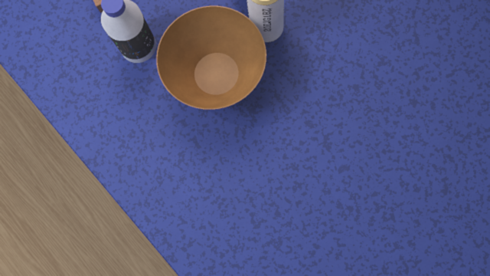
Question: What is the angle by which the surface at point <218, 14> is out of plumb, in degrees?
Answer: ~23°

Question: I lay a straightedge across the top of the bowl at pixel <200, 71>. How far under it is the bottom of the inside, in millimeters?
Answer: ~71 millimetres

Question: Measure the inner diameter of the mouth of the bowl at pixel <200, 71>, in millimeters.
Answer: ~156 millimetres

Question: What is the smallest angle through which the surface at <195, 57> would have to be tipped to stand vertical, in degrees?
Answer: ~40°

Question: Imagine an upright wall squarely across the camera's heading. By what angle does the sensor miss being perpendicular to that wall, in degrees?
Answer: ~14°

